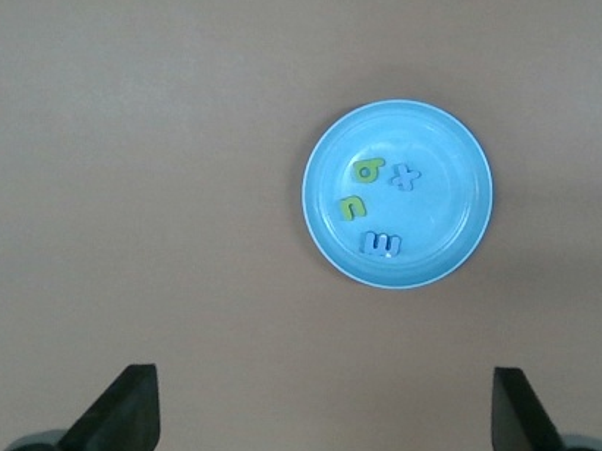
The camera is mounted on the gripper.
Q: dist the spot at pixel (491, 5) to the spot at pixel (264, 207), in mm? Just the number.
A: 328
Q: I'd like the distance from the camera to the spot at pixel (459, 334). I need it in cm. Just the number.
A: 63.3
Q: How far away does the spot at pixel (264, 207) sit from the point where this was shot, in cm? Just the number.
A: 62.6
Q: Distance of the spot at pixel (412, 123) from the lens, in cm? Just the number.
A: 59.0
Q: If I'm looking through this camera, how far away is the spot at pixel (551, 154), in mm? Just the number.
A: 594
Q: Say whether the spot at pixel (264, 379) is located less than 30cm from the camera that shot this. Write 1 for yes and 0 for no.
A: 0
